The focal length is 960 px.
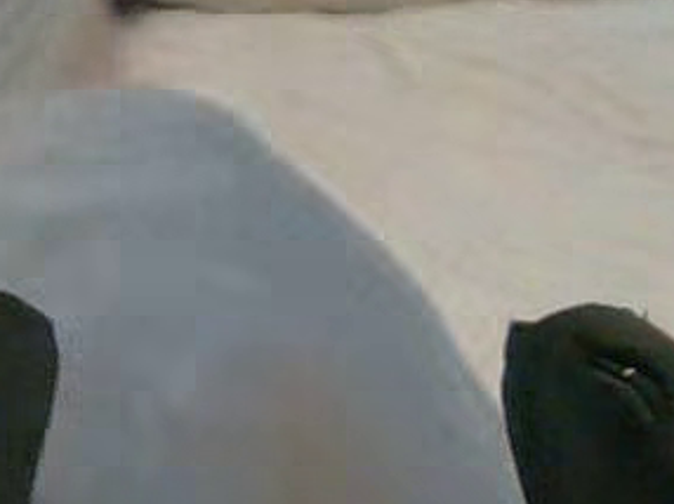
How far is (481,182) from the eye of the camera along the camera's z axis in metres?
0.697

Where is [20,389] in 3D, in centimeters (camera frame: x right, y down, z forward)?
(-2.9, 1.3, 8.6)

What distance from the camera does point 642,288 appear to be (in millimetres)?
575

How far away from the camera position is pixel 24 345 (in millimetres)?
91

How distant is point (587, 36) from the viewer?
3.317ft

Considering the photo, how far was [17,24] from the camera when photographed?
1.736 feet

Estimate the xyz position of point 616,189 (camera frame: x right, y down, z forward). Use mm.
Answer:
(187, -41, 695)

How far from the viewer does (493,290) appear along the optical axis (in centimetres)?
56.3

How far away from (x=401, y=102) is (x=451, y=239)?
246mm

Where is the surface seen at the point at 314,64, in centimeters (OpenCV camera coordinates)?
(-2.3, -17.1, 90.4)

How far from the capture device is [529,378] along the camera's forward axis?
100 millimetres

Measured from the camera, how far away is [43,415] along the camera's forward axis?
94mm

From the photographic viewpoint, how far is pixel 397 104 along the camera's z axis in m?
0.826
